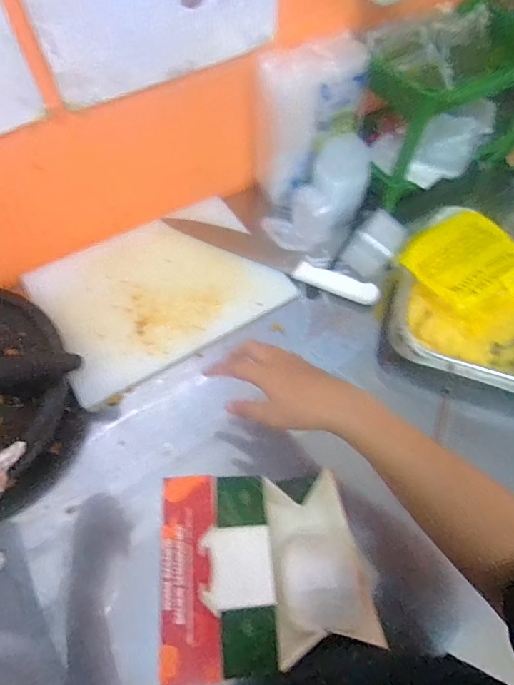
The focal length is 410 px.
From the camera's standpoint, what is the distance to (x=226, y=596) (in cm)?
38.7

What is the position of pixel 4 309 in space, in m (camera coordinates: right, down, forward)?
(-0.329, -0.043, 0.538)

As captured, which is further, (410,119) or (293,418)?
(410,119)

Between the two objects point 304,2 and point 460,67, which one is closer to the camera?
point 304,2

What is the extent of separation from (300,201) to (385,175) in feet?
0.52

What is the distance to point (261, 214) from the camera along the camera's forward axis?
0.74m

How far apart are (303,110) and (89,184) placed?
12.83 inches

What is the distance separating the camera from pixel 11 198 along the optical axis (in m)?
0.54

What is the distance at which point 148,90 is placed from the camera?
1.735 feet

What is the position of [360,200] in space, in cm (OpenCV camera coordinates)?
(17.3, -23.7, 68.6)

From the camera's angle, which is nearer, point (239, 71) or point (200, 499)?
point (200, 499)

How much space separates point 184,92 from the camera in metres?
0.56

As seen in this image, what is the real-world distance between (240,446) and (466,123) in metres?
0.66

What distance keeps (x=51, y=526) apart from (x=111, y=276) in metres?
0.39

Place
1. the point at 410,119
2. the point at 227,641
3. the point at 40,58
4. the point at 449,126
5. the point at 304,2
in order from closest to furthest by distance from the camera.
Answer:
the point at 227,641 → the point at 40,58 → the point at 304,2 → the point at 410,119 → the point at 449,126

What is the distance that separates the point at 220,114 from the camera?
2.034 ft

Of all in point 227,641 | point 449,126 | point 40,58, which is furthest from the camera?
point 449,126

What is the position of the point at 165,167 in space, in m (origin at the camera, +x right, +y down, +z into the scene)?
(-0.142, -0.273, 0.644)

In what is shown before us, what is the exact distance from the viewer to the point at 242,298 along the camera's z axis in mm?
616

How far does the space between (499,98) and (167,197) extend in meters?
0.61

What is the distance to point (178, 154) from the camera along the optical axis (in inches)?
25.06

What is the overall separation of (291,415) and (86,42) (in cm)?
45.2

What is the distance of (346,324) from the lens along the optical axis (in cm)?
62.2
